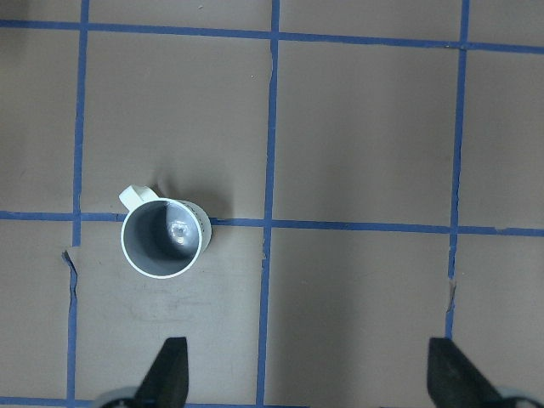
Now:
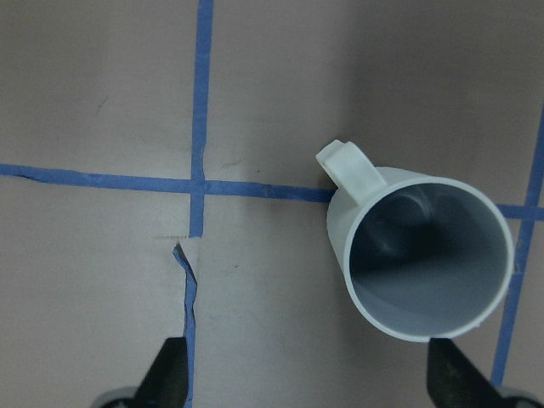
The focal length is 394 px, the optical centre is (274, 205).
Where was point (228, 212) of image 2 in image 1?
[94, 230]
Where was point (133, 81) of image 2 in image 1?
[40, 160]
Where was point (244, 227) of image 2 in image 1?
[104, 239]
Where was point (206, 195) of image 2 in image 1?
[81, 221]
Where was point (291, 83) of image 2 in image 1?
[127, 158]
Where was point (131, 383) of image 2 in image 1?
[37, 342]
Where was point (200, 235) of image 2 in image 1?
[78, 245]
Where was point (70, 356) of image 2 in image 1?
[0, 325]
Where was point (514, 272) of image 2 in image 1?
[264, 258]
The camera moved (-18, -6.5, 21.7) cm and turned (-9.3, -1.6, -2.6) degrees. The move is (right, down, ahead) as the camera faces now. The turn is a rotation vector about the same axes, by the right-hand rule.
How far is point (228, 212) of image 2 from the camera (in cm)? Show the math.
In image 1: (94, 230)
Lens distortion: small
Corrected for the turn = (94, 230) rotated by (9.3, 1.6, 2.6) degrees = (107, 158)
Disparity in x = 107 - 228 = -121 px
Pixels from centre = 107 - 274 = -167 px
Depth = (focal length * move right - pixels from centre * move ahead) / disparity = (394 * (-18) - (-167) * 21.7) / (-121) = (-7092 - (-3623.9)) / (-121) = -3468.1 / (-121) = 28.7 cm
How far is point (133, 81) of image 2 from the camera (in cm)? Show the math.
In image 1: (40, 160)
Lens distortion: small
Corrected for the turn = (40, 160) rotated by (9.3, 1.6, 2.6) degrees = (51, 84)
Disparity in x = 51 - 133 = -82 px
Pixels from centre = 51 - 274 = -223 px
Depth = (focal length * move right - pixels from centre * move ahead) / disparity = (394 * (-18) - (-223) * 21.7) / (-82) = (-7092 - (-4839.1)) / (-82) = -2252.9 / (-82) = 27.5 cm
